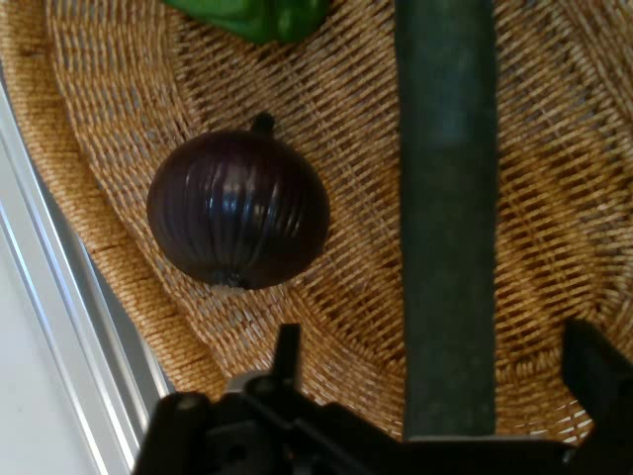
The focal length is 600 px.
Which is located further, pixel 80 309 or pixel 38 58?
pixel 80 309

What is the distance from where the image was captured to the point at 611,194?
25.5 cm

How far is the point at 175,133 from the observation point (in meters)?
0.289

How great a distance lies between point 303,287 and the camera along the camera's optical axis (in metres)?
0.297

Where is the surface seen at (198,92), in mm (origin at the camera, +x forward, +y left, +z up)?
(294, 58, 71)

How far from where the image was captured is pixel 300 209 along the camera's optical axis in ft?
0.770

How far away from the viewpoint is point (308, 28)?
10.53 inches

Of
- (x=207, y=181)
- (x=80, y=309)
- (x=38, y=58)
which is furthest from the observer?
(x=80, y=309)

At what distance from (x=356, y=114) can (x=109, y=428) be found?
0.285 m

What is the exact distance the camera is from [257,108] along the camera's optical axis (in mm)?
292

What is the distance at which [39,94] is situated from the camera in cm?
26.4

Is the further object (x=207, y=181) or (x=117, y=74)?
(x=117, y=74)

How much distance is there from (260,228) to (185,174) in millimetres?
36

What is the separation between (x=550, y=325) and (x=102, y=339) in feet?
0.909

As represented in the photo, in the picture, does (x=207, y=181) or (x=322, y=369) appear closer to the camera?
(x=207, y=181)

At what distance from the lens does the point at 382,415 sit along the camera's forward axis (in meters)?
0.294

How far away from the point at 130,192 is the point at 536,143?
0.601 feet

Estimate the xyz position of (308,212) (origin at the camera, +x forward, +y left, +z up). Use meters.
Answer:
(0.238, 0.004, 0.010)

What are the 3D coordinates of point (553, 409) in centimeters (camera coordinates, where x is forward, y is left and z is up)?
(27.5, -10.7, -7.9)

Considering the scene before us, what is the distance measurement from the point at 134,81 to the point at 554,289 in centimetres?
21.7

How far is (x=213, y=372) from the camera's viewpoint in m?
0.276

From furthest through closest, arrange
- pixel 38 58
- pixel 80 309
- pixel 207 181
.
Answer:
pixel 80 309 > pixel 38 58 > pixel 207 181

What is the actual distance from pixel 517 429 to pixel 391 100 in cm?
16.1
